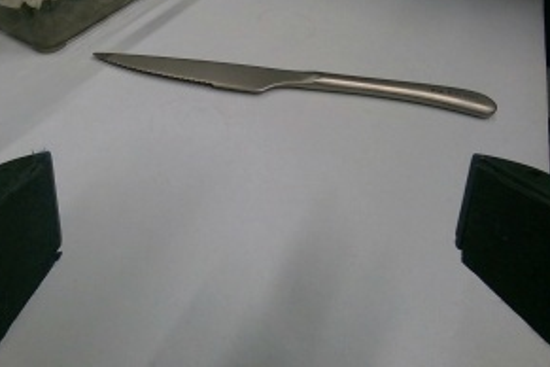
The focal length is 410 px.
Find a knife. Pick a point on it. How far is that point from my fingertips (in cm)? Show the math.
Where the fingertips would meet: at (258, 163), depth: about 11.2 cm
Knife: at (293, 82), depth: about 23.3 cm
Ahead = object depth - fingertip depth = 23.3 - 11.2 = 12.1 cm
Right of the fingertips: about 3.2 cm
Down from the fingertips: about -3.9 cm
Distance = sqrt(ahead^2 + right^2 + down^2) = sqrt(12.1^2 + 3.2^2 + (-3.9)^2) = 13.1 cm
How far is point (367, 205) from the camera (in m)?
0.185
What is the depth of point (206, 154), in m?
0.196
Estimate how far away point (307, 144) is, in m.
0.207
